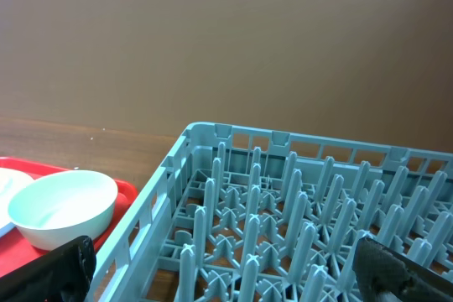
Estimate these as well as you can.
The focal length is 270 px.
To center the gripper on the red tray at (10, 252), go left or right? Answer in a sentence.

To center on the red tray, the arm must translate left.

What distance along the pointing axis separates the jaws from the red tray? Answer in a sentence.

To be level with the red tray, the gripper must still advance 15.8 centimeters.

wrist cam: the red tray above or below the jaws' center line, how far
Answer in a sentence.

According to the wrist camera, the red tray sits relative to the claw's center line at 16.2 centimeters down.

